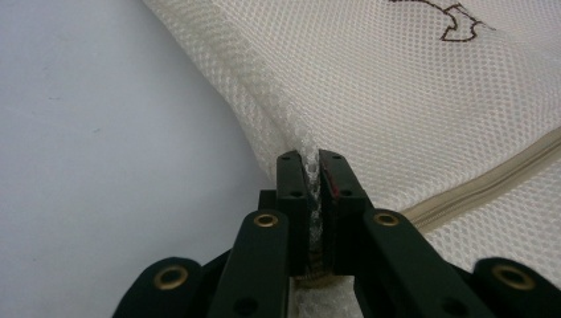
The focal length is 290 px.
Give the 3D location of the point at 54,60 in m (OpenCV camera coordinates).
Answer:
(-0.130, -0.057, 0.164)

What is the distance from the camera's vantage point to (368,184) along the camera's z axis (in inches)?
5.15

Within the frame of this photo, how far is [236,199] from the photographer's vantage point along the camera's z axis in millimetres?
134

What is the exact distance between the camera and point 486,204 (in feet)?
0.446

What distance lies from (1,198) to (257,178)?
110 mm

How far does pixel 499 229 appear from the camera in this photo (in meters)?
0.127

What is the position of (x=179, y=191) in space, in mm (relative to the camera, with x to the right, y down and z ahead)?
(-47, 15, 133)

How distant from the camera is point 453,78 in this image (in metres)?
0.183

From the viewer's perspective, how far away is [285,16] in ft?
0.596

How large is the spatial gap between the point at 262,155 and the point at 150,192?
5.5cm

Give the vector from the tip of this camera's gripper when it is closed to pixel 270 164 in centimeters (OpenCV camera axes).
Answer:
(-1.4, -0.5, 0.6)

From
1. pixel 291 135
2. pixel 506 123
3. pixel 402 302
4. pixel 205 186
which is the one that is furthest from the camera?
pixel 506 123

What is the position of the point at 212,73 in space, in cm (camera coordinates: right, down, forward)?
(-3.5, -4.4, 14.8)

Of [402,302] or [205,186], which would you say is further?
[205,186]

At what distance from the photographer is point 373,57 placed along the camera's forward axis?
19.0cm

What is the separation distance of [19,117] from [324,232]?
0.529 ft

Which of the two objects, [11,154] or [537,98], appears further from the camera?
[537,98]

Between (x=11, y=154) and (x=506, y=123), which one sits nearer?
(x=11, y=154)

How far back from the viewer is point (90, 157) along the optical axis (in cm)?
13.7

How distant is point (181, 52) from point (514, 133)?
0.202m

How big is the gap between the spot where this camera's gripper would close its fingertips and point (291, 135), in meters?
0.018

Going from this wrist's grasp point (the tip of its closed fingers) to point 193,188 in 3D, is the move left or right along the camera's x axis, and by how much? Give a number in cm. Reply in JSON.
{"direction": "left", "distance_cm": 5.0}

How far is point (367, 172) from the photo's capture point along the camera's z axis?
0.453ft

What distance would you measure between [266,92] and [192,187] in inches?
2.20

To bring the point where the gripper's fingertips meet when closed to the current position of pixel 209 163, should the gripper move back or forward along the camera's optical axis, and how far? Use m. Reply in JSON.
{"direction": "forward", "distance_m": 0.028}

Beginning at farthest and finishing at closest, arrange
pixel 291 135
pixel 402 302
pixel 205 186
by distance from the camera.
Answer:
pixel 205 186 → pixel 291 135 → pixel 402 302

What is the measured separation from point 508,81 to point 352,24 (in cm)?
10.5
